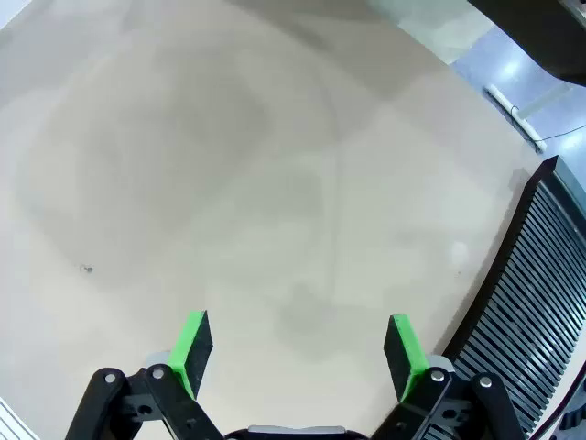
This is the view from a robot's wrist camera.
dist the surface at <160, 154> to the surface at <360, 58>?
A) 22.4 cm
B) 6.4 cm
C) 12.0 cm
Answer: A
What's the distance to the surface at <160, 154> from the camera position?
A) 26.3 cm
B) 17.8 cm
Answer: A
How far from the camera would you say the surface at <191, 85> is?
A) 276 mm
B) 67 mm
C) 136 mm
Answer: A
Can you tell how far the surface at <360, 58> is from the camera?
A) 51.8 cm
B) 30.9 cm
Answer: B
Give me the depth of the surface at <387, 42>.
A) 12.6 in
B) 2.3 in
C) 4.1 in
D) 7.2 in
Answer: A
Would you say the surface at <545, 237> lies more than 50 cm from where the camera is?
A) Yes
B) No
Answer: B
